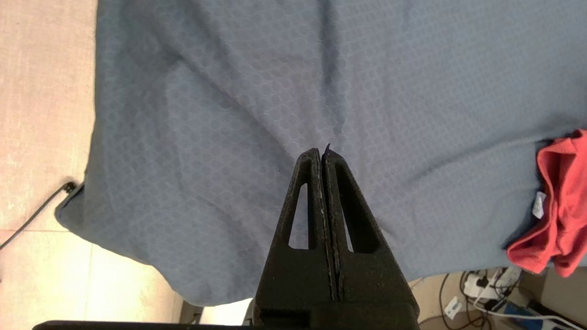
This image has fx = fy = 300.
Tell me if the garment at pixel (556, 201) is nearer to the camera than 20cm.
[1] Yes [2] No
[2]
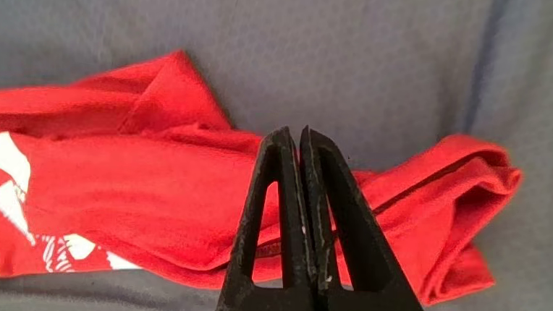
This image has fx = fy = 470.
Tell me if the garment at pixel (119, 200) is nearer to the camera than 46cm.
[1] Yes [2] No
[1]
